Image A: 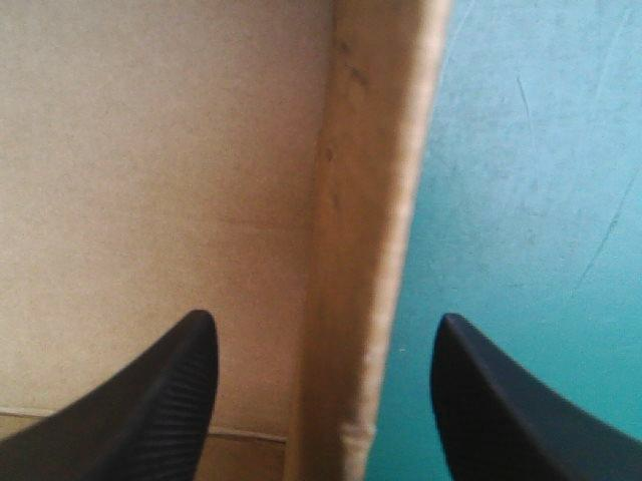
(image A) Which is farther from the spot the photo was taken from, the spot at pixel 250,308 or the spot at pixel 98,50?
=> The spot at pixel 250,308.
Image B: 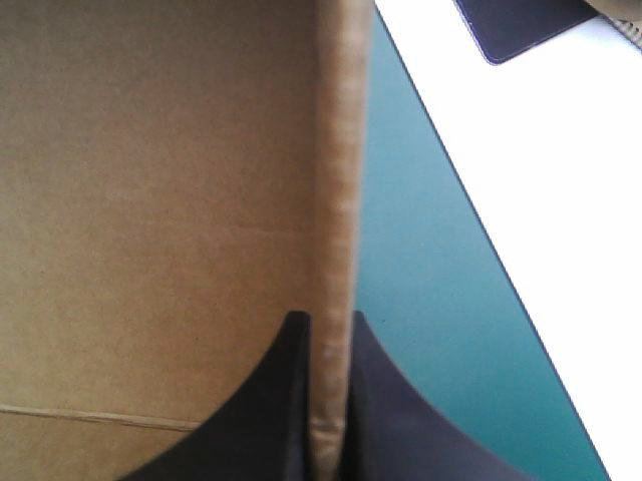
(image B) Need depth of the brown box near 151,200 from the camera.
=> Approximately 16.5 cm.
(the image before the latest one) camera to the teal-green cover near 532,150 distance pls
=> Approximately 15.8 cm.
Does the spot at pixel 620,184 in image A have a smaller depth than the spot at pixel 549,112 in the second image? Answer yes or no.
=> Yes.
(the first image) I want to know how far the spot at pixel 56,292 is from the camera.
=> Approximately 17.1 cm.
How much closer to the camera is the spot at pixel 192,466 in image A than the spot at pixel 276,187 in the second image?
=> 5.9 cm.
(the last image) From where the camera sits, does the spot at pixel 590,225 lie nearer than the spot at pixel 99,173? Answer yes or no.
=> No.
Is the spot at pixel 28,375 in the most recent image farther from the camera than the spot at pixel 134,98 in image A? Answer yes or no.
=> Yes.
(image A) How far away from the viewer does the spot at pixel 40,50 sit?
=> Approximately 14.9 cm.
